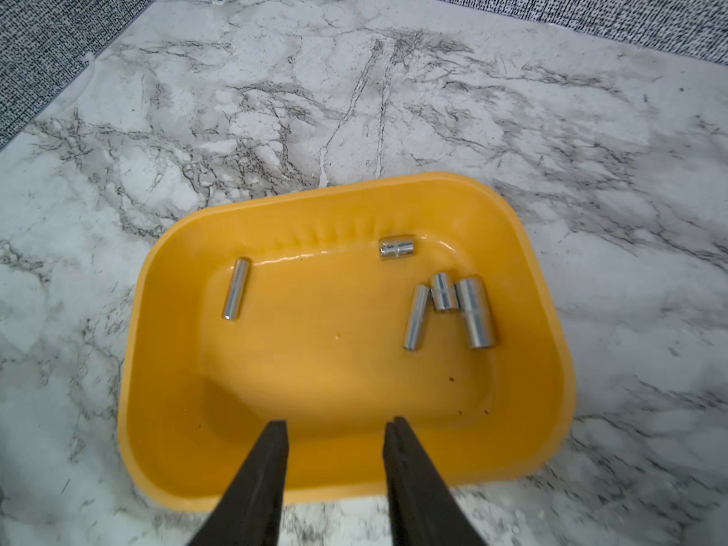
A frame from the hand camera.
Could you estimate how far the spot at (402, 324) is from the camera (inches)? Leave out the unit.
9.3
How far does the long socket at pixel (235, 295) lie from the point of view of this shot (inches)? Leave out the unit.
9.3
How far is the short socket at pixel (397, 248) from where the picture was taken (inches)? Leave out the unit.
9.6
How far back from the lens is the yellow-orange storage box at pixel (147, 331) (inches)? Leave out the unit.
7.1
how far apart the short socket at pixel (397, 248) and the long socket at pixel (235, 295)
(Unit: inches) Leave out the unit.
5.2
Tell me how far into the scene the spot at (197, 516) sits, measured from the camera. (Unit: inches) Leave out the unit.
7.8
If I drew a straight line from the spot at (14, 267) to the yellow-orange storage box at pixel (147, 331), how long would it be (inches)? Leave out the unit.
8.6
